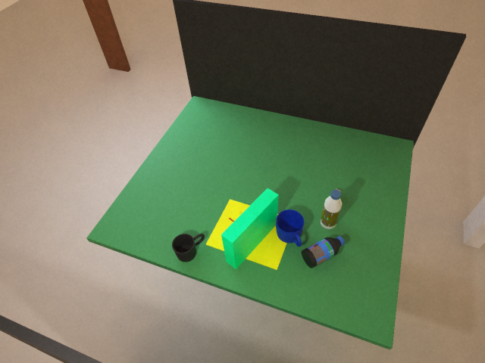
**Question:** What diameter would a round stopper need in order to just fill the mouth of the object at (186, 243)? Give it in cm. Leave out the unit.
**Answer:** 6.6

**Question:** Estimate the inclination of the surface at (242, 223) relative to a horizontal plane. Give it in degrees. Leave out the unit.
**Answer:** 0

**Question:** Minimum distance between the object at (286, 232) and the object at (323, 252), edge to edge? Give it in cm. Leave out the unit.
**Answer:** 1.5

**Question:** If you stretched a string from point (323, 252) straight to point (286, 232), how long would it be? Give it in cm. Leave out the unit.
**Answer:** 12.5

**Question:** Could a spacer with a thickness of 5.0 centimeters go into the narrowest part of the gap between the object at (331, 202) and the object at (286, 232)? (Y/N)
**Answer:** Y

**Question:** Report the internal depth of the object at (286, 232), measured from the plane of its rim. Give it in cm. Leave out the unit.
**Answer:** 6.9

